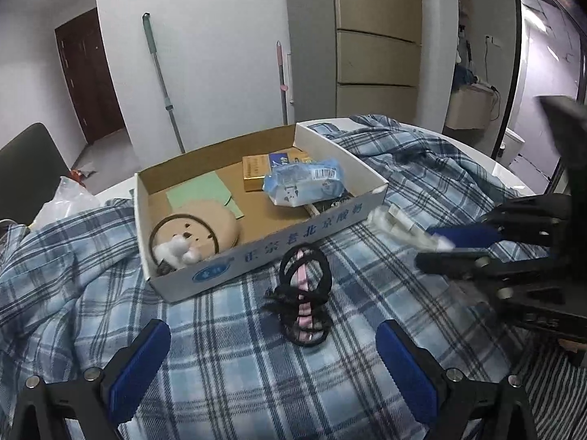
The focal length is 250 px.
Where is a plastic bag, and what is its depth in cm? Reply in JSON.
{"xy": [297, 184], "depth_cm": 23.5}
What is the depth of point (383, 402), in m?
0.133
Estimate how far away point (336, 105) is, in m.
0.941
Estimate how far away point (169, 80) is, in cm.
95.7
